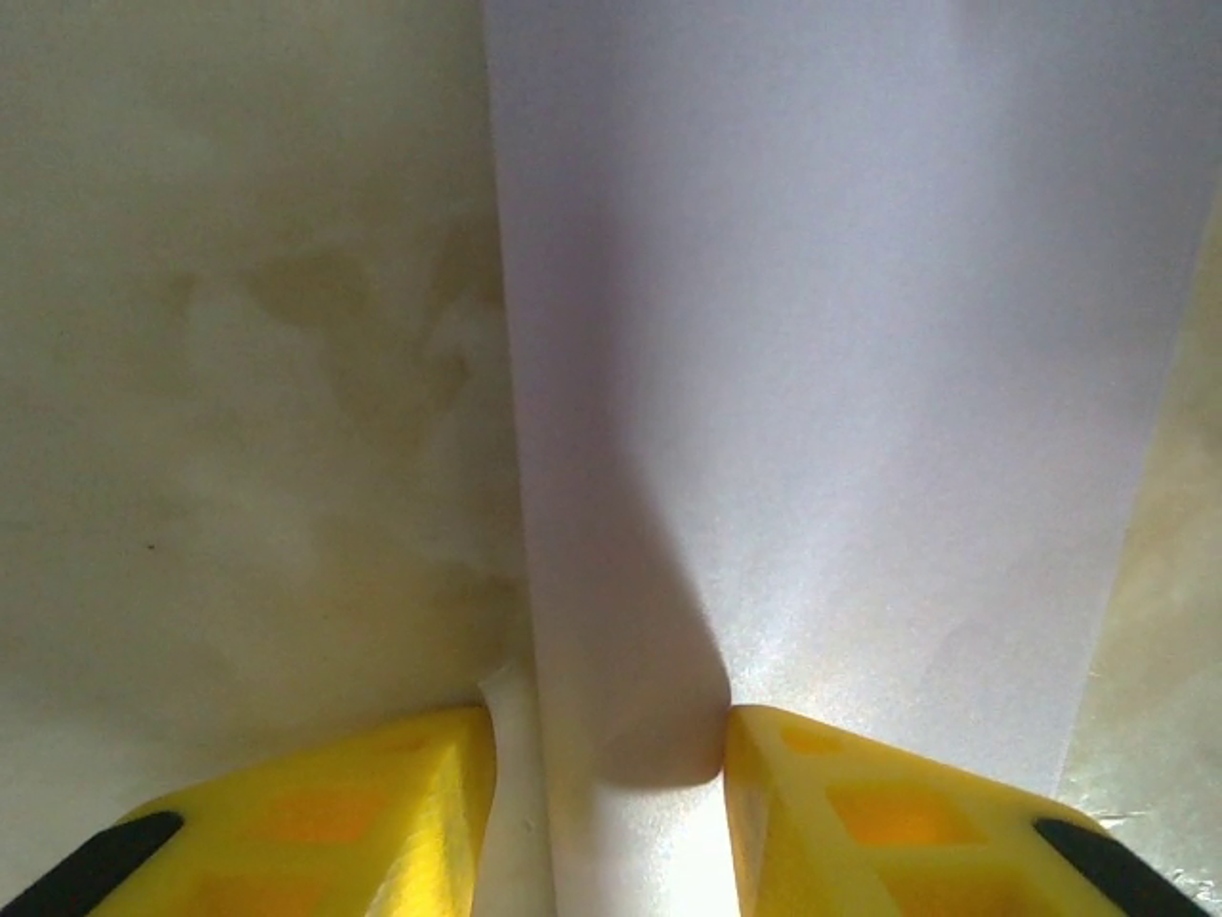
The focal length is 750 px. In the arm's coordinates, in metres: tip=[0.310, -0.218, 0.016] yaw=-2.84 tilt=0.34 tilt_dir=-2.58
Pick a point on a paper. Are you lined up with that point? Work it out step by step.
Paper: pixel (821, 381)
Spot straight below the gripper: (600, 730)
Offset right in the picture ≈ 0.027 m
Offset up in the picture ≈ 0.043 m
Picture right, in the arm's axes = (cos(yaw), sin(yaw)) = (cos(-2.84), sin(-2.84)) = (-0.955, -0.297)
Picture up, in the arm's axes = (-sin(yaw), cos(yaw)) = (0.297, -0.955)
Move = offset right · picture right + offset up · picture up = 0.027 · (-0.955, -0.297) + 0.043 · (0.297, -0.955) = (-0.013, -0.049) m
New position = tip + move = (0.310, -0.218) + (-0.013, -0.049) = (0.297, -0.267) m
Length of the move = √((-0.013)² + (-0.049)²) = 0.051 m
Lined up (within 0.02 m)? 0.051 ≥ 0.02, so no
